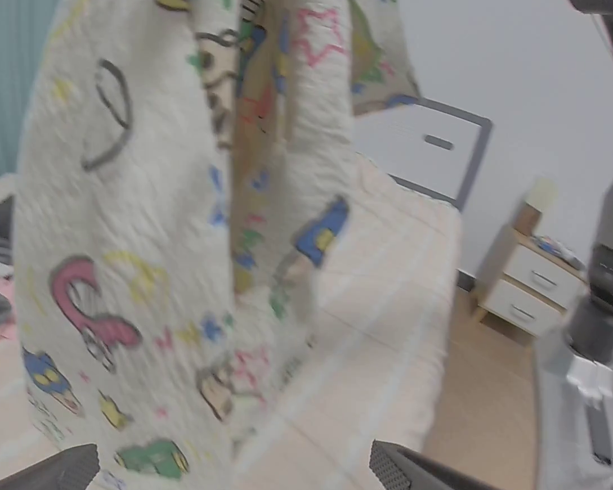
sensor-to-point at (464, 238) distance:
1.502 metres
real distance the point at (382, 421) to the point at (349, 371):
0.074 metres
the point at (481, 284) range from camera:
1.388 metres
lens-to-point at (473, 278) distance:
1.516 metres
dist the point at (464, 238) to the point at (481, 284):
0.249 metres
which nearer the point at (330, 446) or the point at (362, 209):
The point at (330, 446)
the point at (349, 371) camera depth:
0.346 metres
